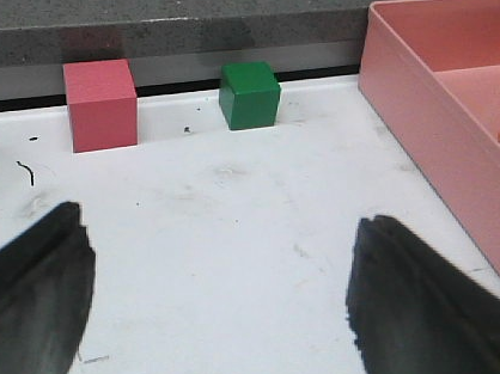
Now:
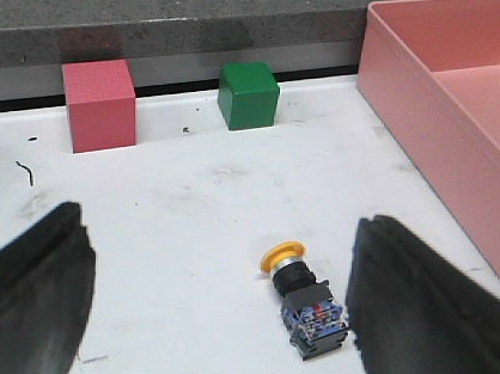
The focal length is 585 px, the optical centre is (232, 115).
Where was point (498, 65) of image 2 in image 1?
[499, 64]
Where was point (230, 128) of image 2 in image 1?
[231, 128]
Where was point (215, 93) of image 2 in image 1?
[216, 93]
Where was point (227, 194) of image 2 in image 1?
[228, 194]
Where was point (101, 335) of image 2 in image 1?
[102, 335]
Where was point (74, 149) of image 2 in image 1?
[75, 149]
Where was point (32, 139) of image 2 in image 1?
[33, 138]
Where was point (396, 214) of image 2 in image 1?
[397, 214]
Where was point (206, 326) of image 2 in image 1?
[207, 326]
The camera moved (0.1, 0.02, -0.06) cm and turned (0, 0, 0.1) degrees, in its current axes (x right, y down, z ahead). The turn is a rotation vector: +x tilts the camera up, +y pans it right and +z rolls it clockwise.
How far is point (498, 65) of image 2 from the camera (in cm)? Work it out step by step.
Same point in image 1: (499, 64)
Lens distortion: small
Corrected for the turn = (499, 64) rotated by (0, 0, -0.1) degrees = (499, 64)
Shift in x = 499 - 498 = 1 px, too small to triangulate
Estimated depth ~ 73.2 cm
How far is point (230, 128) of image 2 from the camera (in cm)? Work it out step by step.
Same point in image 1: (231, 128)
Lens distortion: small
Corrected for the turn = (231, 128) rotated by (0, 0, -0.1) degrees = (231, 128)
Shift in x = 231 - 230 = 1 px, too small to triangulate
Estimated depth ~ 59.2 cm
